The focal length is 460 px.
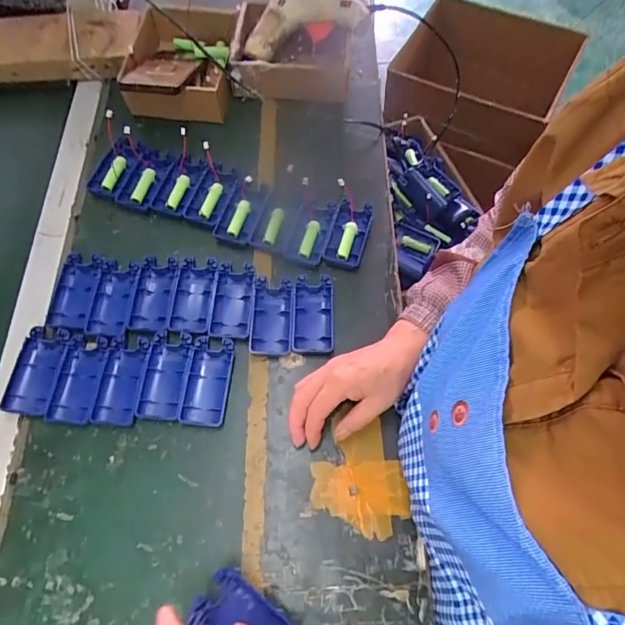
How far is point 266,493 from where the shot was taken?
442 mm

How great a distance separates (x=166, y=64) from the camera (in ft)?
2.137

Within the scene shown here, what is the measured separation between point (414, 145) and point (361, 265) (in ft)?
1.381

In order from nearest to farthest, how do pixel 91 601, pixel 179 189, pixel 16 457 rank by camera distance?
pixel 91 601
pixel 16 457
pixel 179 189

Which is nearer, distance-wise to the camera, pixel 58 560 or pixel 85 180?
pixel 58 560

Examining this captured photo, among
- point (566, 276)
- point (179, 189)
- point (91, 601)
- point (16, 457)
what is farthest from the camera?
point (179, 189)

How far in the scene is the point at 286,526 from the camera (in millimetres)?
432

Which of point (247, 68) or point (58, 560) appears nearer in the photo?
point (58, 560)

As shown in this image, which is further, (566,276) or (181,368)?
(181,368)

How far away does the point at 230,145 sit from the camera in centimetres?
65.1

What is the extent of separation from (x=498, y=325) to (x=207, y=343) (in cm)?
31.1

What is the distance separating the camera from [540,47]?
3.677 ft

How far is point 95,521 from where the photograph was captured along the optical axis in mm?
433

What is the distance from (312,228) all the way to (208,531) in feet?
1.138

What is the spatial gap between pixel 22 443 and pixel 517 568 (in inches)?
18.09

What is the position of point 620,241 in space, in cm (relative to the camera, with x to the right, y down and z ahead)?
(13.8, -3.2, 20.4)

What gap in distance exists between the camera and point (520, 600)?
25.5 centimetres

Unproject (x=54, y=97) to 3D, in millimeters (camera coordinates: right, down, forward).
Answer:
(-389, -325, 687)

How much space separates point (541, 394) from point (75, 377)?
0.451 metres

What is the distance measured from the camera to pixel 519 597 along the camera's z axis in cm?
25.6

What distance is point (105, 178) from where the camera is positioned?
0.575 metres

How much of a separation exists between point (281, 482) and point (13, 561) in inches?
9.99

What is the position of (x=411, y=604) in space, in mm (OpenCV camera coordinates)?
(88, 262, 408)
